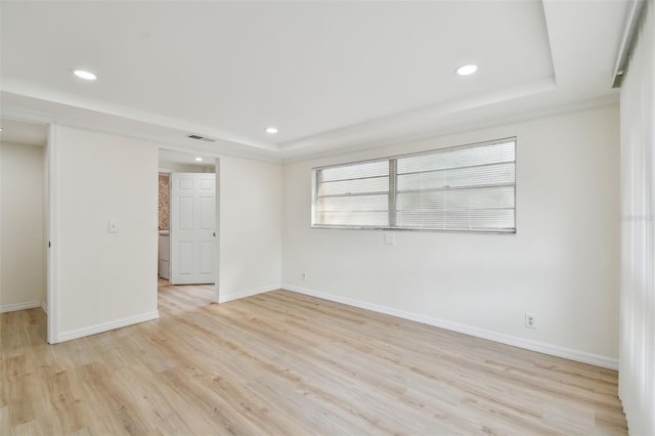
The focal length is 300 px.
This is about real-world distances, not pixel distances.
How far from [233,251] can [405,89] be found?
3.39 metres

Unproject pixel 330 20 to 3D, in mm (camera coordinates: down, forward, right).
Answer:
(-1120, 1688, 15)

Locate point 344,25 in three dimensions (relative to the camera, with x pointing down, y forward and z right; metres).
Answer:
(-1.12, 1.72, 0.10)

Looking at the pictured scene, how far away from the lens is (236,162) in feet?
15.3

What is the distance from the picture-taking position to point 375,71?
7.43 ft

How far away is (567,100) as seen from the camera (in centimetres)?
258

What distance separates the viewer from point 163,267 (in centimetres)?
618

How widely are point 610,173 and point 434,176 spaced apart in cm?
155

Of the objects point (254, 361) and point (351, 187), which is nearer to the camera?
point (254, 361)

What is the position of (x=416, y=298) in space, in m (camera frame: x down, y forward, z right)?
(0.99, 3.67, 1.09)

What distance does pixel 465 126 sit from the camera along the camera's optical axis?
3195mm

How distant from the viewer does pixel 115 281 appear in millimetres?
3453

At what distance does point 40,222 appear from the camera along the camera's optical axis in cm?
430

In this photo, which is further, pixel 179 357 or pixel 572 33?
pixel 179 357

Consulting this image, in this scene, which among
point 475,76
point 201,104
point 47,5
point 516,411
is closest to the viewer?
point 47,5

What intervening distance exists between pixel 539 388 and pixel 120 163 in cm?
462

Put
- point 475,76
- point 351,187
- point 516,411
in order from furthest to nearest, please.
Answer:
point 351,187, point 475,76, point 516,411

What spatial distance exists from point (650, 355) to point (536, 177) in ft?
6.18

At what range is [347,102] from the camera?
2.92 metres

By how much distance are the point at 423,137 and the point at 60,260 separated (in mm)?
4205

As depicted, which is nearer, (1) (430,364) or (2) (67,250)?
(1) (430,364)

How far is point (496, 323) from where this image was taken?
121 inches

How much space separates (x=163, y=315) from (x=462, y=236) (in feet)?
12.6
